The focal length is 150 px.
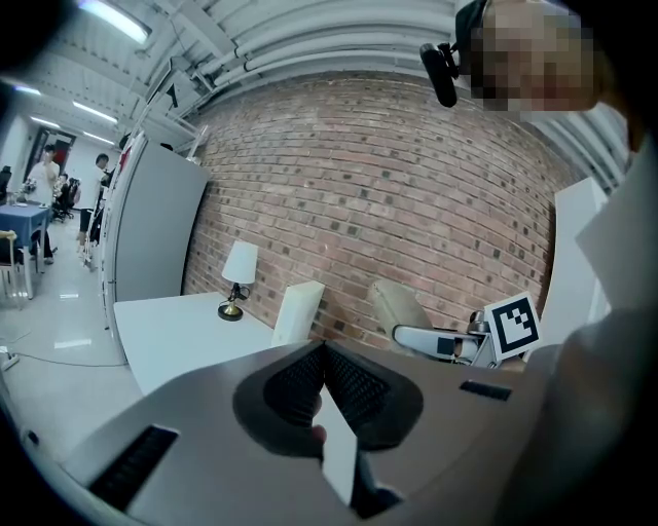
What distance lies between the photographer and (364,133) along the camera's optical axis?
662 mm

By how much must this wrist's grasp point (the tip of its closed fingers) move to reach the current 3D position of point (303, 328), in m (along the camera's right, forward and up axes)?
(-0.105, 0.462, -0.202)

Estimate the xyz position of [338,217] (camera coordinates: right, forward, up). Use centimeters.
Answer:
(4.6, 69.1, 20.9)

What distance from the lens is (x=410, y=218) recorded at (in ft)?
1.98

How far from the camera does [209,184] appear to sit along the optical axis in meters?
0.99

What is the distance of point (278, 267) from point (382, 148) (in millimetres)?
800

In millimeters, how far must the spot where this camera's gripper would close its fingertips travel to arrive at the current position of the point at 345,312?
588

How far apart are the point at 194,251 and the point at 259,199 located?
73.3cm

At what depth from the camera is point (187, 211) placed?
2.755 ft

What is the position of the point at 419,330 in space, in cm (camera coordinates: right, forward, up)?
(11.9, 17.5, -8.8)

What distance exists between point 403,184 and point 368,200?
17.9 centimetres

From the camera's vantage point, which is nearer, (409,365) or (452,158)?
(409,365)

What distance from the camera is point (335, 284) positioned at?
0.69m

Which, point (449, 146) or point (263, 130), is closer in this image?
point (449, 146)

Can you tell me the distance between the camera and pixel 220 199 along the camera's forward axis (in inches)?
36.64

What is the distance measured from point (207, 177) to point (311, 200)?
885 millimetres

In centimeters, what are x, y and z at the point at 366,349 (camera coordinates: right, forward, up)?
(2.4, 9.1, -5.6)

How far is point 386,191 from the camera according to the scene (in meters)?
0.63

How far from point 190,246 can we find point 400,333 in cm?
150.5

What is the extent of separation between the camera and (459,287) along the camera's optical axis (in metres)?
0.54

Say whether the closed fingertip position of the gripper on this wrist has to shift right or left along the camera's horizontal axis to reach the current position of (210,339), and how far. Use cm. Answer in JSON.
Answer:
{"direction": "left", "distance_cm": 48.2}

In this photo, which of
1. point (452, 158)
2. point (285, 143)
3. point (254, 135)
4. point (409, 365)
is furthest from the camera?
point (254, 135)

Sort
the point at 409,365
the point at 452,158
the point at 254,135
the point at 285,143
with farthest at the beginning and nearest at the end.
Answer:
1. the point at 254,135
2. the point at 285,143
3. the point at 452,158
4. the point at 409,365

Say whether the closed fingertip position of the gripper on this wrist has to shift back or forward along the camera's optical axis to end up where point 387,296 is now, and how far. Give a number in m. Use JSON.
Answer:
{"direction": "forward", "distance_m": 0.118}

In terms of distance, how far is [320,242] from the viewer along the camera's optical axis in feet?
2.33

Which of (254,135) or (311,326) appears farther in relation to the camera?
(254,135)

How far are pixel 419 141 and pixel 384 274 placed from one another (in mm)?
694
